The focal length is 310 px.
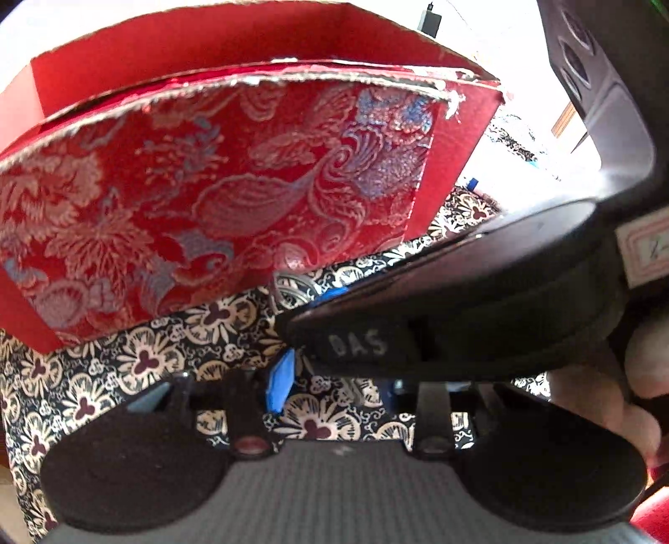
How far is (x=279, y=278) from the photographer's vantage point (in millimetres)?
177

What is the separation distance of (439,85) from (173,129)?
9.7cm

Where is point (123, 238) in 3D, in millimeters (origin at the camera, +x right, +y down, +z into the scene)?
(-84, -15, 96)

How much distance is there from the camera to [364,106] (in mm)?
99

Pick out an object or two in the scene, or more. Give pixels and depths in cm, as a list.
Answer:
- clip (292, 288): 18.0 cm

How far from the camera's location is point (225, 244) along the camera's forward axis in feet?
0.429

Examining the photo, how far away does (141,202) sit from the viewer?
88 mm

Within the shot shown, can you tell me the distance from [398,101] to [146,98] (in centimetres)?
8.7

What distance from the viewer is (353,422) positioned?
0.486ft

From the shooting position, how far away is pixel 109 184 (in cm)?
7.5

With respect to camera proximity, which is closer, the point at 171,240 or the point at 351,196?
the point at 171,240

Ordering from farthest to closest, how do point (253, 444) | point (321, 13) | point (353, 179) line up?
point (321, 13) → point (353, 179) → point (253, 444)

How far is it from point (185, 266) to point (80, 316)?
0.067 m

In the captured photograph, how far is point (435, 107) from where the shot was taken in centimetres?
11.3

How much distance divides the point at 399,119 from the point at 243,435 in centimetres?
12.0

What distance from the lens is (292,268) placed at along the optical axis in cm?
17.5

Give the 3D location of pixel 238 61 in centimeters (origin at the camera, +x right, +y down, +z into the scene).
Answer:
(-9.0, -18.4, 20.7)

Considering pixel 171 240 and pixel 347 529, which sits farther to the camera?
pixel 171 240
